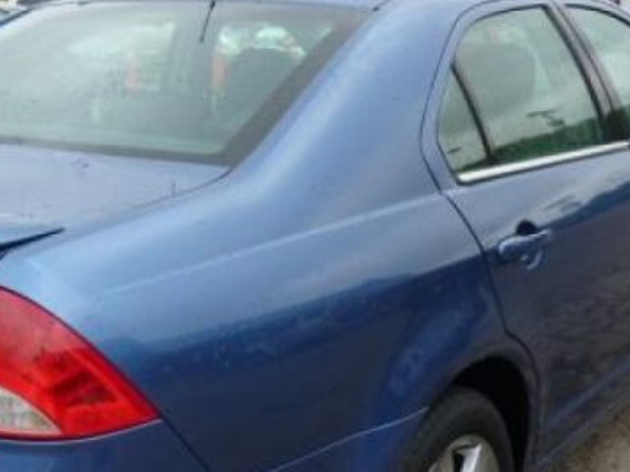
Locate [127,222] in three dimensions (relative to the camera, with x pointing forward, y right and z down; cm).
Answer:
(191, -32, -2)

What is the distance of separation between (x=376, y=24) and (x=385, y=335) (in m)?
0.86

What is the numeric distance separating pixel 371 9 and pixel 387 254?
0.80m

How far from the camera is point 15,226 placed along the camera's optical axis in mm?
1818

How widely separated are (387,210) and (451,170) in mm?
323

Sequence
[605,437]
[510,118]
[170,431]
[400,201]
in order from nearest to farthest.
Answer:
[170,431] → [400,201] → [510,118] → [605,437]

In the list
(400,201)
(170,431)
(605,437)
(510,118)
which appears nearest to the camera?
(170,431)

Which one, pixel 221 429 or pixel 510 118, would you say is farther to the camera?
pixel 510 118

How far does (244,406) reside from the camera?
188cm

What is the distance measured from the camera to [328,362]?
2043 millimetres

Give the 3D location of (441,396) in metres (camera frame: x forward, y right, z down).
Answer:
(2.40, 0.27, 0.34)

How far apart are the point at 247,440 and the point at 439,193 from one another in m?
0.83

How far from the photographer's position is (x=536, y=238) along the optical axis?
8.96ft

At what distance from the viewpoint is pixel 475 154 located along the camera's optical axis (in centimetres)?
270

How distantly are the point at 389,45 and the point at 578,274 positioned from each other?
2.72 feet

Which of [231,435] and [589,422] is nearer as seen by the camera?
[231,435]

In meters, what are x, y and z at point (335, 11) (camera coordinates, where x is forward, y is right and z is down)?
(2.77, 0.05, -0.55)

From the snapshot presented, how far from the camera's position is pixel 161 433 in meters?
1.75

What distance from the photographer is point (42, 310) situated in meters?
1.68

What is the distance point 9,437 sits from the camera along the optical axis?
5.50 feet

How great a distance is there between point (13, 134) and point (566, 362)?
153 centimetres

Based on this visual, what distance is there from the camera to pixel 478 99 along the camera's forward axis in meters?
2.81

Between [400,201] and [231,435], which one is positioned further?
[400,201]
